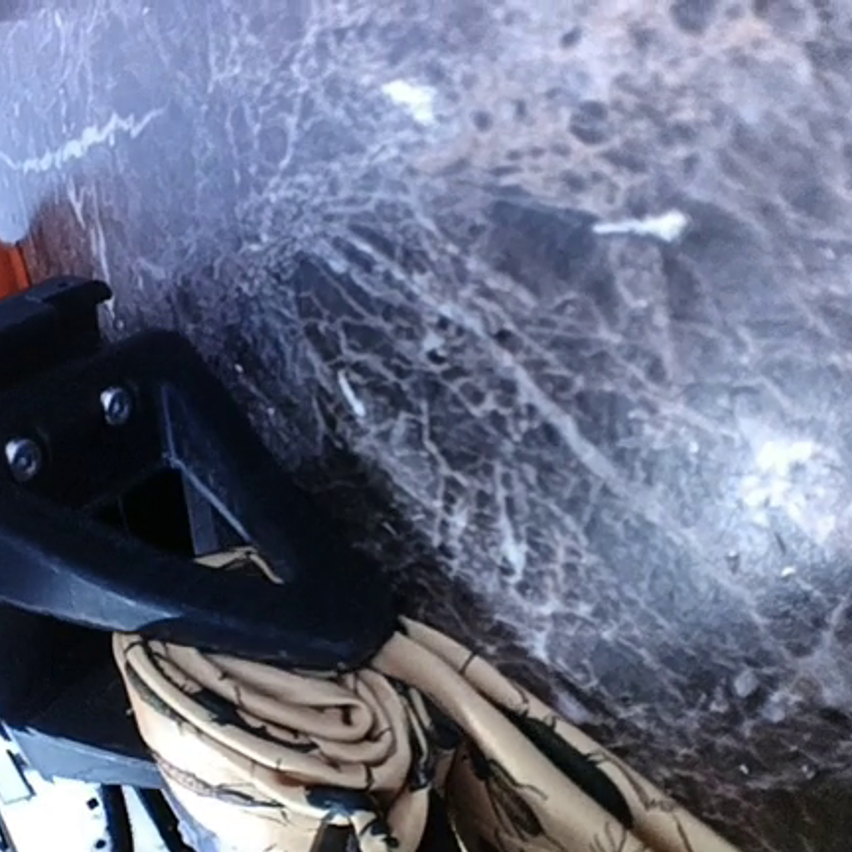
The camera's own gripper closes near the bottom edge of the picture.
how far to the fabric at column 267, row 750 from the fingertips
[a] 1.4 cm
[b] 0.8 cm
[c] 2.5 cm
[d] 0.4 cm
[c]
